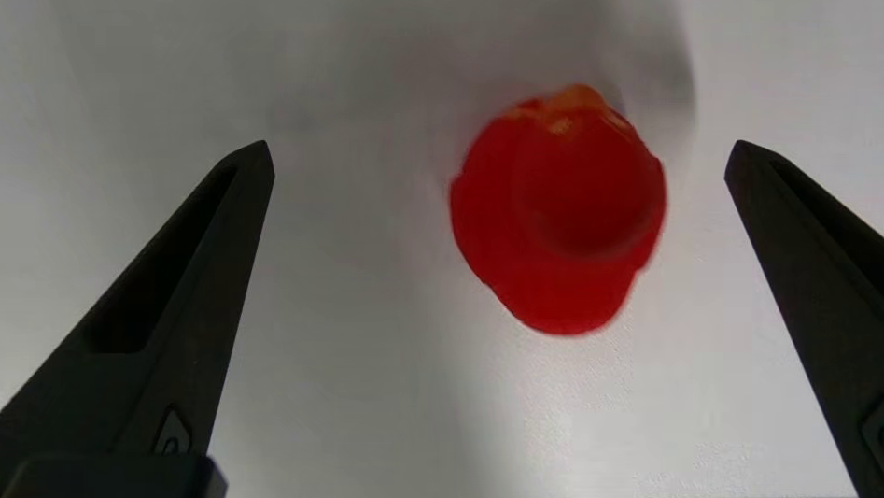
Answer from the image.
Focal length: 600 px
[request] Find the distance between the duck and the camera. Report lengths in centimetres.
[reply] The range from the camera to the duck is 10.1 centimetres.
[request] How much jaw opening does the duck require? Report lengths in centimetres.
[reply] The duck is approximately 4.2 centimetres in width.
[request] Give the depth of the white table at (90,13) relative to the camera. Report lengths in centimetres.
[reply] Relative to the camera, the white table sits at a depth of 12.4 centimetres.
